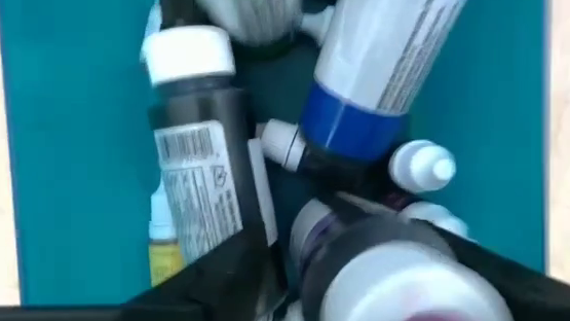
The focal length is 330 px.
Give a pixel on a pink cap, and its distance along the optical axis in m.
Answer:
[414, 301], 0.050 m

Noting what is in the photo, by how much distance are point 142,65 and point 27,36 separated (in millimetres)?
47

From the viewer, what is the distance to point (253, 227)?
0.097 meters

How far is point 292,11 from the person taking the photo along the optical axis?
0.110 m

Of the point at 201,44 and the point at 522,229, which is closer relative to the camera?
the point at 201,44

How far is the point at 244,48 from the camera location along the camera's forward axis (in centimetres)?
12.2

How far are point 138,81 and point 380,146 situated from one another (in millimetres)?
100

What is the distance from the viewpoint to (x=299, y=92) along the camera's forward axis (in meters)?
0.135

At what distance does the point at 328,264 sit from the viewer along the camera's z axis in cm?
6.5

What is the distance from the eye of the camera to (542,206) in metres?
0.136

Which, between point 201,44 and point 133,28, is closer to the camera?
point 201,44

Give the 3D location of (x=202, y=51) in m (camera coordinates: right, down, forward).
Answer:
(-0.024, -0.032, 0.099)

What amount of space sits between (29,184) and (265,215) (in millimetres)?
107

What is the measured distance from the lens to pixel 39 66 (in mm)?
140

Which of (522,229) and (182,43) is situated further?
(522,229)

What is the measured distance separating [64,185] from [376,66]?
13.2 centimetres

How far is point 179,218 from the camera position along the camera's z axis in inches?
4.16

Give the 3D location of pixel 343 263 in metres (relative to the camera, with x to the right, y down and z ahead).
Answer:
(0.011, 0.019, 0.061)
